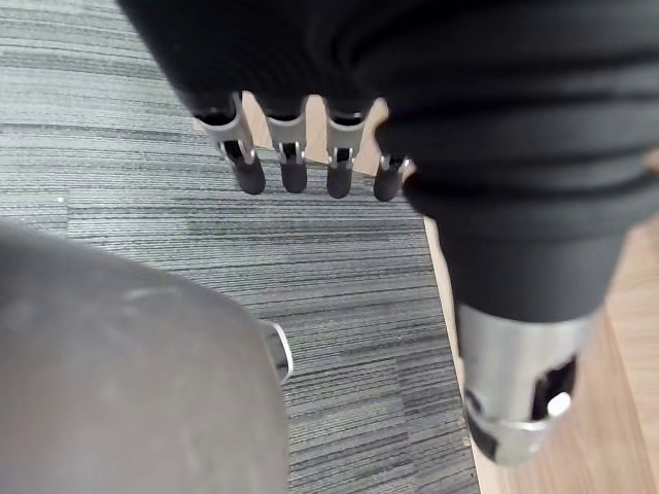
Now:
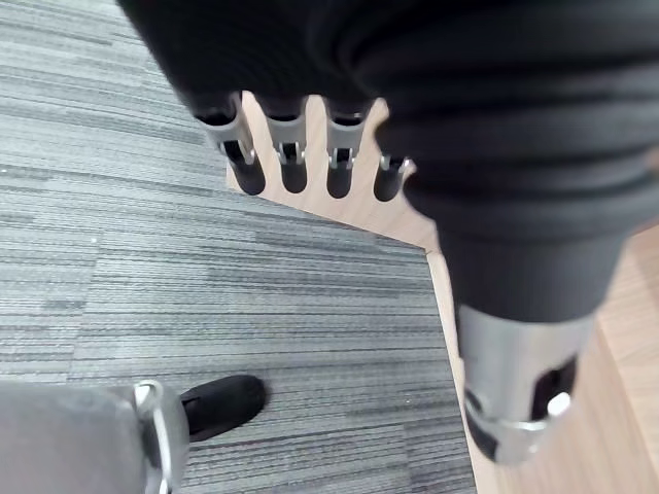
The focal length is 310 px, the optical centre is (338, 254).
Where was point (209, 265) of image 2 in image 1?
[189, 218]
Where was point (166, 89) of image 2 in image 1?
[111, 15]
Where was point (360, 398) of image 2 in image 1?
[354, 338]
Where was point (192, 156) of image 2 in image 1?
[152, 95]
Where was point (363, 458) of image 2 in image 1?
[359, 390]
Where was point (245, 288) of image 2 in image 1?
[230, 241]
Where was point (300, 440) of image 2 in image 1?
[299, 380]
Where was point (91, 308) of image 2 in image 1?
hidden
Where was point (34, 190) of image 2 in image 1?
out of view
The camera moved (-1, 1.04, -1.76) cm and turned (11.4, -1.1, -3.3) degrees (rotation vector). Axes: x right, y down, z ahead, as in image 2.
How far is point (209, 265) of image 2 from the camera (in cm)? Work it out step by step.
Same point in image 1: (189, 218)
Lens distortion: small
With the camera's turn undone = (189, 218) rotated by (-11.4, 1.1, 3.3) degrees = (198, 272)
Disparity in x = 198 - 209 = -11 px
Pixels from centre = 198 - 338 = -140 px
Depth = (focal length × move right - pixels from centre × move ahead) / disparity = (310 × (-1) - (-140) × (-1.76)) / (-11) = (-310 - 246.4) / (-11) = -556.4 / (-11) = 50.6 cm
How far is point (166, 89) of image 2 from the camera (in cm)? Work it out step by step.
Same point in image 1: (111, 15)
Lens distortion: small
With the camera's turn undone = (111, 15) rotated by (-11.4, 1.1, 3.3) degrees = (157, 93)
Disparity in x = 157 - 166 = -9 px, too small to triangulate
Estimated depth ≈ 62.2 cm
